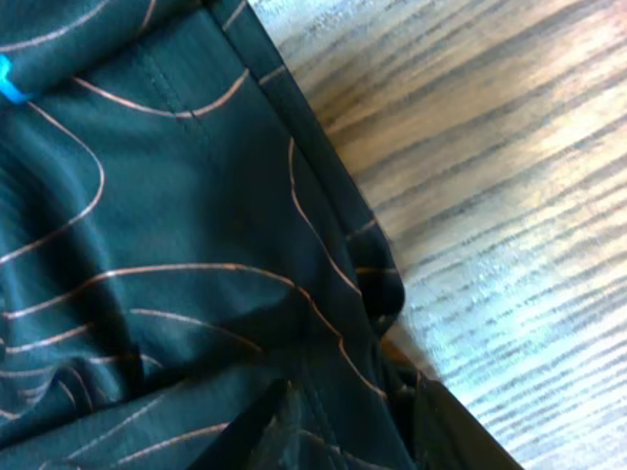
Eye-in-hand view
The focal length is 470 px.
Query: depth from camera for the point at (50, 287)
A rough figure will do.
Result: around 12 cm
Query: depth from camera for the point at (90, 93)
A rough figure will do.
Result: around 10 cm
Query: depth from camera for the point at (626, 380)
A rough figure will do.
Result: around 12 cm
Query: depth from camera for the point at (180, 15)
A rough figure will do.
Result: around 10 cm
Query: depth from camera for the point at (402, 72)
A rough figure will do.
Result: around 10 cm
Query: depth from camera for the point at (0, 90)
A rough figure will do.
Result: around 10 cm
